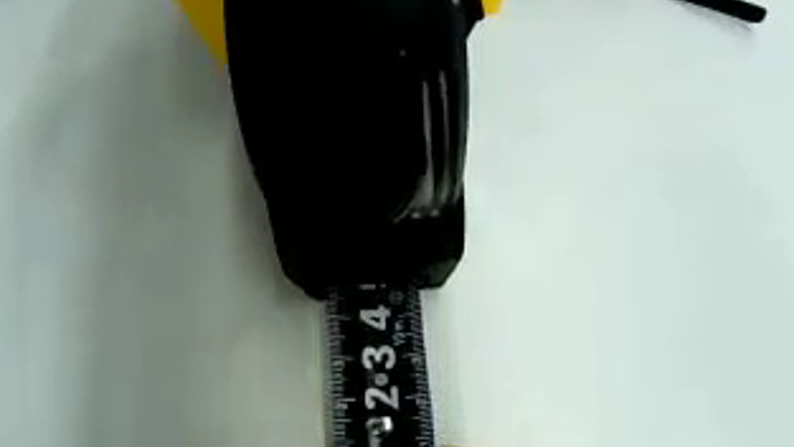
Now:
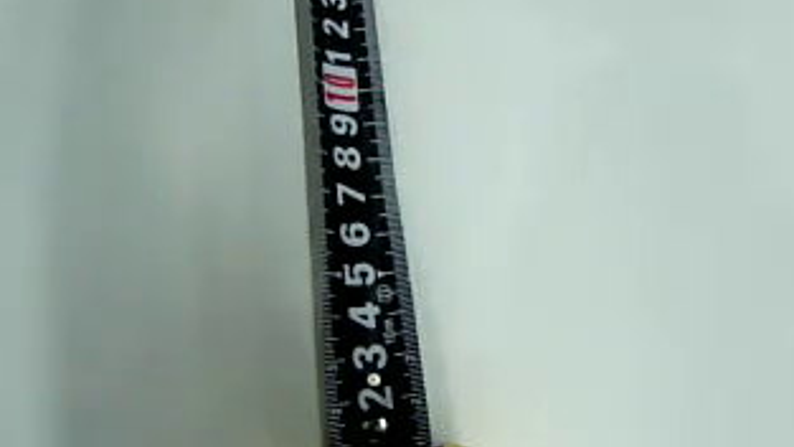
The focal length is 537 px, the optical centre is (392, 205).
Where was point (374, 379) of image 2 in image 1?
moved
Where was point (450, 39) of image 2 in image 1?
out of view
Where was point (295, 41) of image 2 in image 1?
out of view
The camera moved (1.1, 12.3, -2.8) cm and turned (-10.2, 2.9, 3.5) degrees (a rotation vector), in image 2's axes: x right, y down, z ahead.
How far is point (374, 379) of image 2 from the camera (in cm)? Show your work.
Same point in image 1: it moved, so can't triangulate
Depth by eye ≈ 11.9 cm
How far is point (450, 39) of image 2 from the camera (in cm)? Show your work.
Same point in image 1: out of view, so can't triangulate
Depth by eye ≈ 15.3 cm
